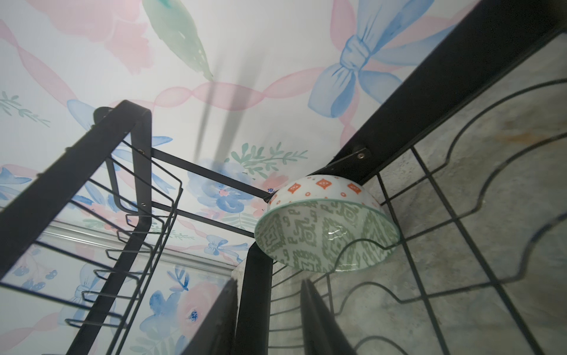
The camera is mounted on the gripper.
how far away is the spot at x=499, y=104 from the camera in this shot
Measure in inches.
Around 5.0 inches

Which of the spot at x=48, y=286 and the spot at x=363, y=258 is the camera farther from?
The spot at x=48, y=286

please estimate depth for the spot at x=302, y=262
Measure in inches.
Around 8.6 inches

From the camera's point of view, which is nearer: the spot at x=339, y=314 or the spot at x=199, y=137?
The spot at x=339, y=314

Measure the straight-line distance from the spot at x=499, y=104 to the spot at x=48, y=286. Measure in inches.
Around 34.3 inches

